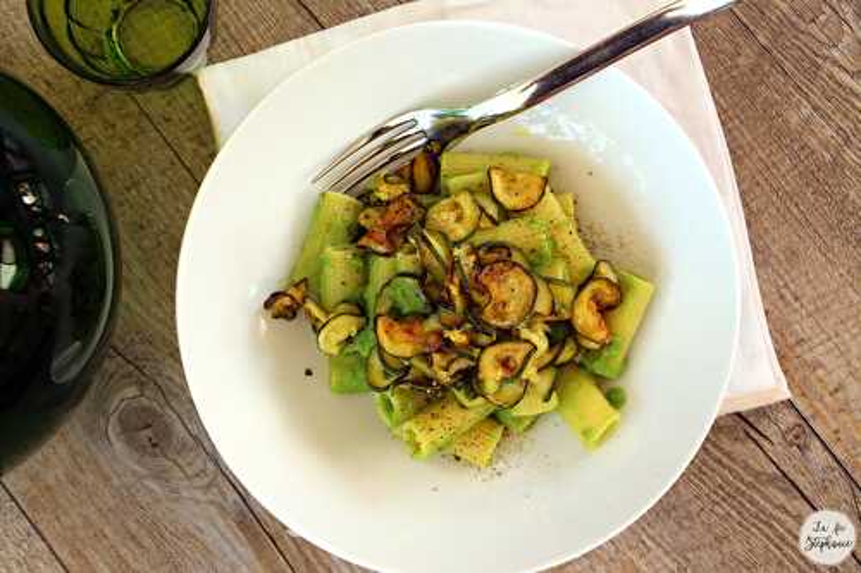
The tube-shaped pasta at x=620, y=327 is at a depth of 65cm.
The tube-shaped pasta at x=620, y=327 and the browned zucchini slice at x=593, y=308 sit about 2cm from each other.
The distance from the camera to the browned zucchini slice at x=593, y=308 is 64cm.
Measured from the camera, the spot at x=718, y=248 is 63cm away.
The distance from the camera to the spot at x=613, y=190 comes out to 66cm.
